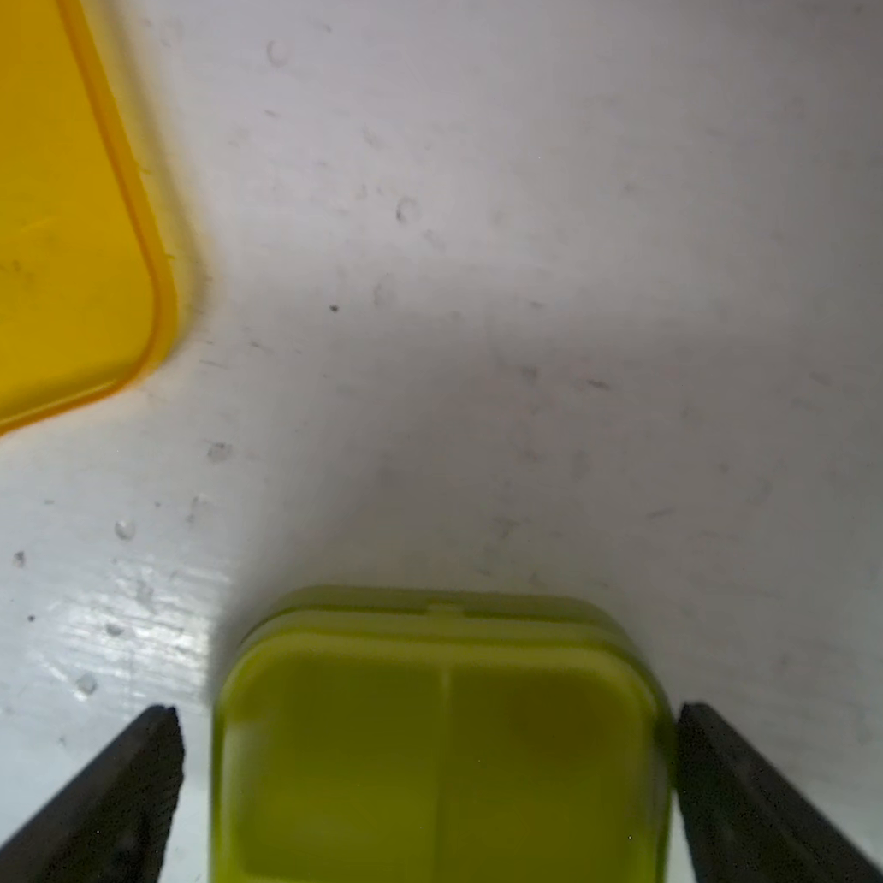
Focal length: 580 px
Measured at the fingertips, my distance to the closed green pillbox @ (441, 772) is 10 millimeters.
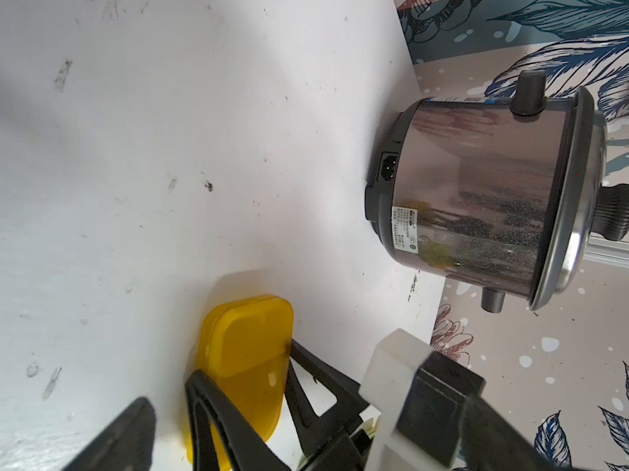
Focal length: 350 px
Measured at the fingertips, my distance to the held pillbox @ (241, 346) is 126 millimeters.
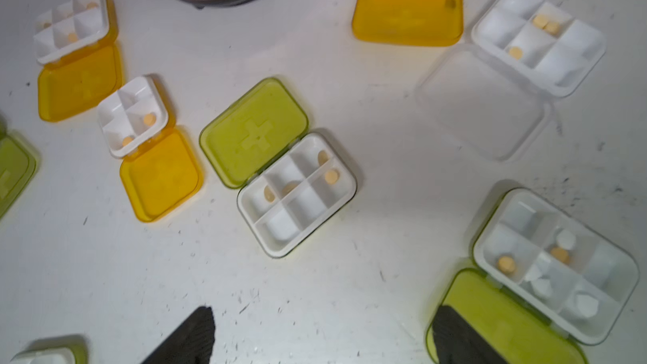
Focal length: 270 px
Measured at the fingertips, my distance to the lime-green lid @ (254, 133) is 202 millimeters.
